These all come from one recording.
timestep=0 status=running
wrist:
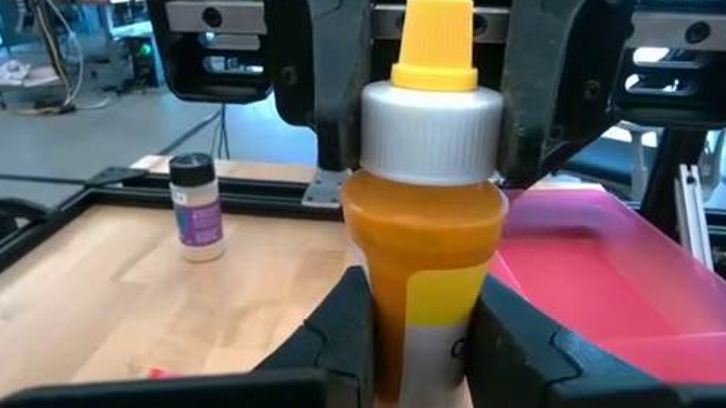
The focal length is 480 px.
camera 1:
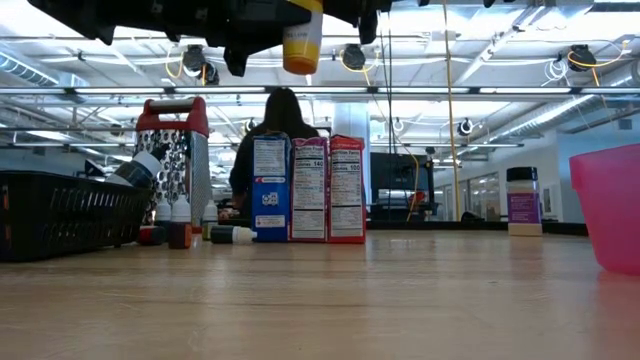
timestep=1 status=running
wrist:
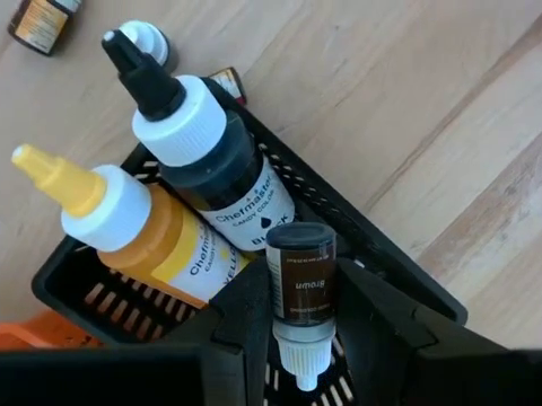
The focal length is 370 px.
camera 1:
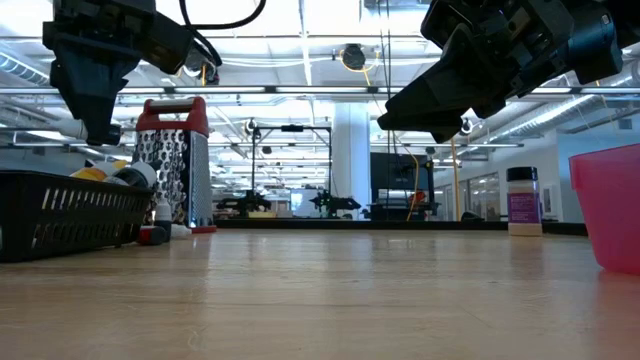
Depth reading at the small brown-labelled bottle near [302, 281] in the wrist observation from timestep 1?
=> Roughly 8.8 cm
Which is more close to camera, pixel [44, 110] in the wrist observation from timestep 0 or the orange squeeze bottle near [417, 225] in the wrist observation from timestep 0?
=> The orange squeeze bottle near [417, 225] in the wrist observation from timestep 0
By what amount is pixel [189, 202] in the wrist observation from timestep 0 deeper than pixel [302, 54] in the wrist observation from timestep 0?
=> Roughly 35.1 cm
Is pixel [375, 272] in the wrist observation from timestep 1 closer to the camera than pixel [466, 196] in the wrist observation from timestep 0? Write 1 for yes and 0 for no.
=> 0
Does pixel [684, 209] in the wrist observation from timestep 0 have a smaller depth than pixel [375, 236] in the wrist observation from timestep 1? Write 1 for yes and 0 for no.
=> 0
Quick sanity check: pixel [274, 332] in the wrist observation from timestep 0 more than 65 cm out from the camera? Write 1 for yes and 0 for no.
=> 0
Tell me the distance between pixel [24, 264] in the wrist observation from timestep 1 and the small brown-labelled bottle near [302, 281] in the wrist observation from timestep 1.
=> Roughly 17.4 cm
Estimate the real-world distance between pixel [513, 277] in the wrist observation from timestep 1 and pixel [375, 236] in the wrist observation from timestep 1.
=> Roughly 13.1 cm
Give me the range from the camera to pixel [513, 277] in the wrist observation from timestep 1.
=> Roughly 21.4 cm
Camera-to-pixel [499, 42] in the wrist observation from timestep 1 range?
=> Roughly 17.9 cm
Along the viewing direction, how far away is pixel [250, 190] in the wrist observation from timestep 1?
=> Roughly 12.3 cm
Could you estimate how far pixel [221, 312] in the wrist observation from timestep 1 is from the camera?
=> Roughly 7.1 cm
